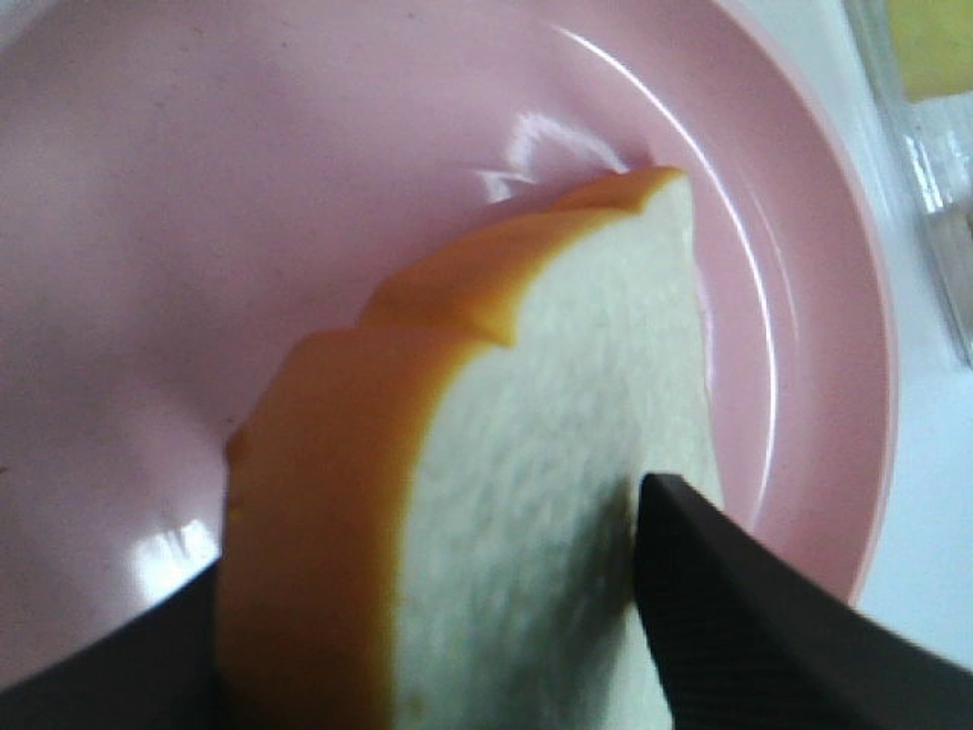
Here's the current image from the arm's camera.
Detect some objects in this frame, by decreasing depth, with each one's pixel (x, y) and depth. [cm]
- clear plastic container: [932, 139]; 20.5 cm
- pink plate: [190, 192]; 13.9 cm

